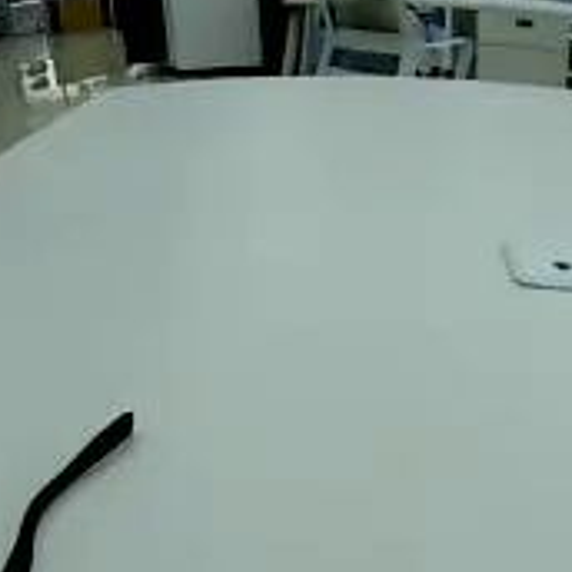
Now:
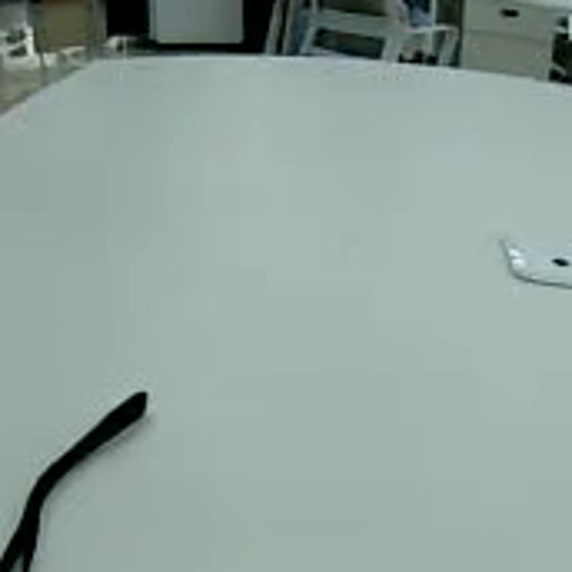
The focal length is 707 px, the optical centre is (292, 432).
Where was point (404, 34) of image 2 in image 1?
[419, 50]
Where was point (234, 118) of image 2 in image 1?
[244, 139]
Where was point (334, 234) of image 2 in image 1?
[340, 249]
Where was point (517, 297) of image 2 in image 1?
[524, 303]
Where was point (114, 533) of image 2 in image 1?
[112, 552]
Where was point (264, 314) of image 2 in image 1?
[267, 331]
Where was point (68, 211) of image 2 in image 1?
[77, 238]
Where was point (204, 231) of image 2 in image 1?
[211, 252]
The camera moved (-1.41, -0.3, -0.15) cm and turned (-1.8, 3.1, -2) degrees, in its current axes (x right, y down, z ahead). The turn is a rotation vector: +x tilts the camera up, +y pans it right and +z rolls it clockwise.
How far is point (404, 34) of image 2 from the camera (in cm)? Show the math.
Same point in image 1: (419, 50)
Lens distortion: too large to triangulate
Estimated depth ≈ 236.9 cm
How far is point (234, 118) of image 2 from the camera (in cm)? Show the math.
Same point in image 1: (244, 139)
Lens distortion: too large to triangulate
Estimated depth ≈ 57.8 cm
